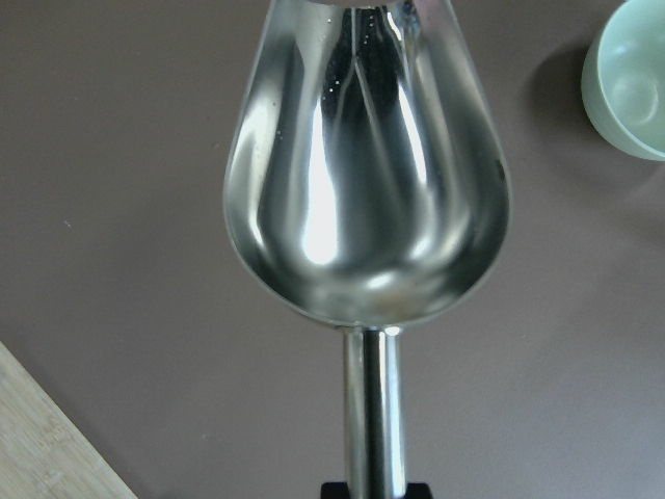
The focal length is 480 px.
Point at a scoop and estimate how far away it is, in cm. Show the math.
Location: (366, 187)
Endpoints: (236, 249), (498, 249)
Apparent span = 498 - 236 = 262 px
Physical span ≈ 7.9 cm
Distance = focal length * physical span / apparent span = 480 * 7.9 / 262 = 14.5 cm
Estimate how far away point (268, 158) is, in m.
0.138
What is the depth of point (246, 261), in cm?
14.0
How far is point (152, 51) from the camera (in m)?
0.378
